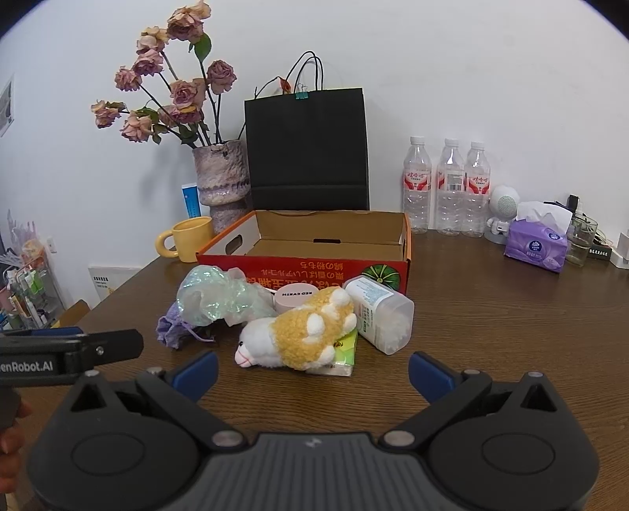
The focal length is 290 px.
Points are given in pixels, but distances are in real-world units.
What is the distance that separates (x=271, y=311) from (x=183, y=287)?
0.345 ft

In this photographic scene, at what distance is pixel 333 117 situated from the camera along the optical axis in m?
0.510

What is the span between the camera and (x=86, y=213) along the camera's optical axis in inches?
37.24

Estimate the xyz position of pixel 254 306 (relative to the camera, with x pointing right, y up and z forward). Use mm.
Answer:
(-68, -26, 324)

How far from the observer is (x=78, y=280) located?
46.56 inches

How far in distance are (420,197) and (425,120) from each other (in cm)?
19.1

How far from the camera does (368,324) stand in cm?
32.7

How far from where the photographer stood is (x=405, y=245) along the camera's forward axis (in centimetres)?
44.0

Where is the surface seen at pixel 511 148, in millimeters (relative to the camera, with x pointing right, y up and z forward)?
(478, 328, 537)

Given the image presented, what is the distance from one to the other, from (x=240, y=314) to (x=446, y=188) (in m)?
0.527

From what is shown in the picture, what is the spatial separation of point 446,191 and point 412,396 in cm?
49.6

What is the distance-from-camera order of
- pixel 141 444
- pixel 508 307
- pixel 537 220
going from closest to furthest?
pixel 141 444 → pixel 508 307 → pixel 537 220

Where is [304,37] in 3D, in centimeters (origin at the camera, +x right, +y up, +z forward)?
(-2.6, 59.2, 52.0)

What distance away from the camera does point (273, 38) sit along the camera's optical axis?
1.743 ft

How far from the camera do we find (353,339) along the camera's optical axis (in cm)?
31.8

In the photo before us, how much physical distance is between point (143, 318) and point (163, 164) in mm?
581

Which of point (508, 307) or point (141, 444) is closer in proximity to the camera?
point (141, 444)

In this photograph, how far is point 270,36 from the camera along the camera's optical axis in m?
0.530

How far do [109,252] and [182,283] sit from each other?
1.009m

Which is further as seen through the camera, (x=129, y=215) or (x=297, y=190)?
(x=129, y=215)

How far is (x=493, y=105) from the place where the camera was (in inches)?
19.61

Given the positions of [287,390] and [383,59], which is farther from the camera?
[383,59]

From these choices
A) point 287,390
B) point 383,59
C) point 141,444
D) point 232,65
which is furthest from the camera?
point 232,65
